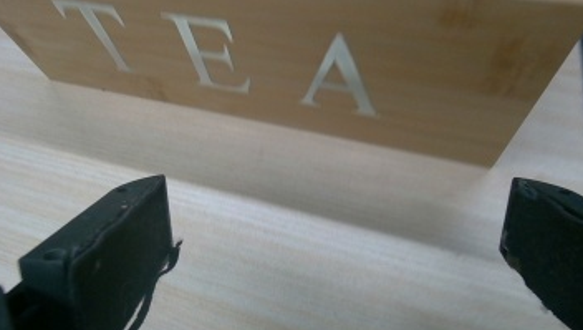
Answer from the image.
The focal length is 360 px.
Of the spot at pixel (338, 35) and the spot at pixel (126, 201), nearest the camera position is the spot at pixel (126, 201).
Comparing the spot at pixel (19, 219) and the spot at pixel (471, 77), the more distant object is the spot at pixel (19, 219).
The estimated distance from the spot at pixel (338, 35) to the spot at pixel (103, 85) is 134 millimeters.
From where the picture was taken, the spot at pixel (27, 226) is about 152 millimeters away.
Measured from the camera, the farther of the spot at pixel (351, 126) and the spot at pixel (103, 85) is the spot at pixel (103, 85).
